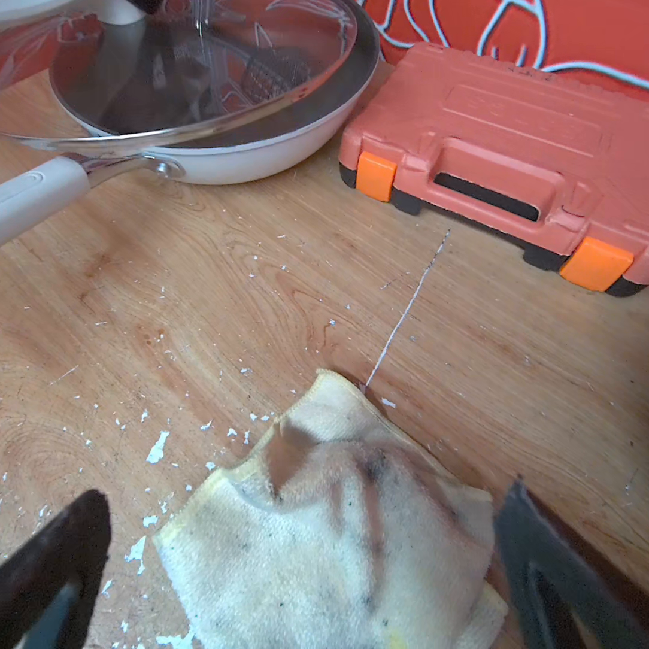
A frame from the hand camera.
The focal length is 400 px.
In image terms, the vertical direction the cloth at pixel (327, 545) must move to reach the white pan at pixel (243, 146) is up.
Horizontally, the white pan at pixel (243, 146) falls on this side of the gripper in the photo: left
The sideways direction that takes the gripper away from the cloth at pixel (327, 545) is left.
